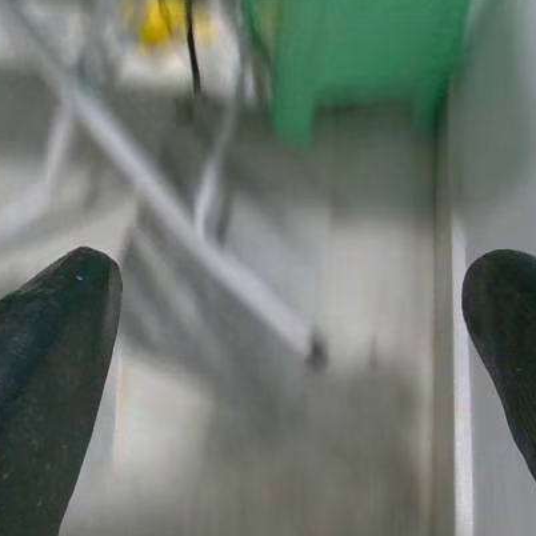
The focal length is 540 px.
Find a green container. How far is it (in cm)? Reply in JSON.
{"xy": [367, 8], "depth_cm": 83.8}
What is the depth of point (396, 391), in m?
0.763
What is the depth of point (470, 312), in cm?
10.2
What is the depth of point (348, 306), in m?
0.821
